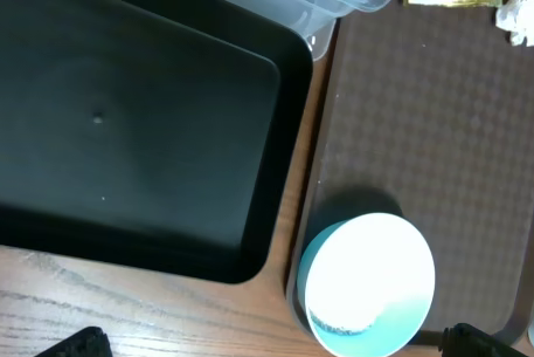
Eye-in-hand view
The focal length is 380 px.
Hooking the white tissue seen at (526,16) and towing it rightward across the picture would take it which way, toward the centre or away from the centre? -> away from the centre
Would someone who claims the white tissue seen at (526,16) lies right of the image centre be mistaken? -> no
